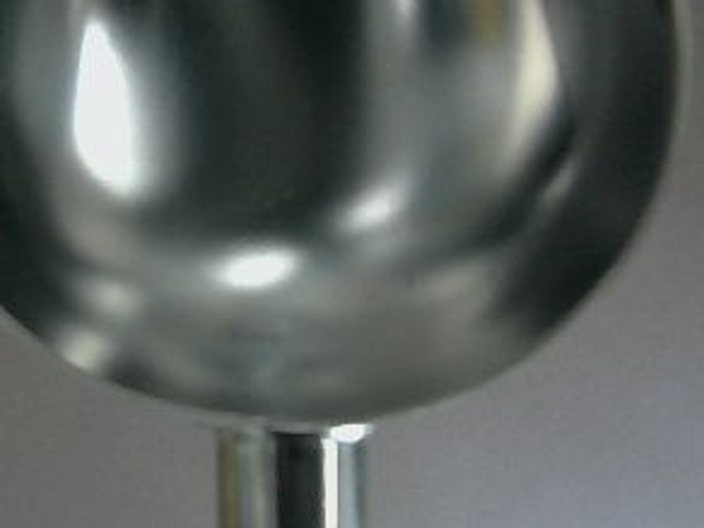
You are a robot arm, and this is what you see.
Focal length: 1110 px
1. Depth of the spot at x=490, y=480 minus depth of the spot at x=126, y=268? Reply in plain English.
by 273 mm
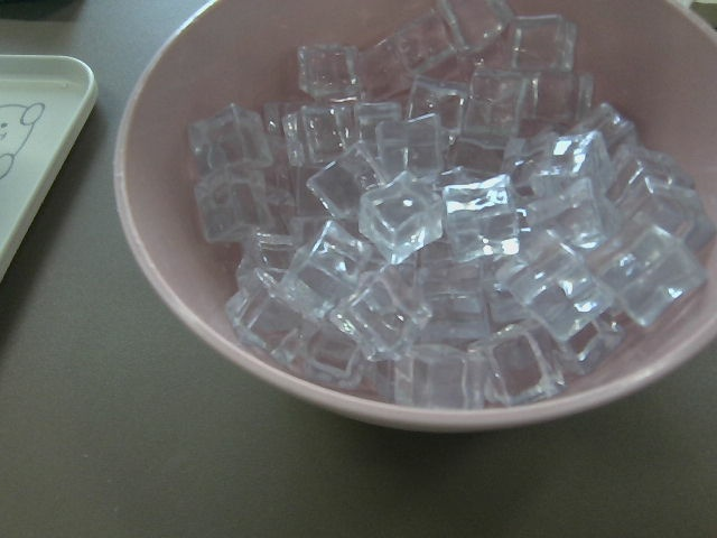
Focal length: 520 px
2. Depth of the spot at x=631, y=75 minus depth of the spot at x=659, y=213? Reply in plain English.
by 34 mm
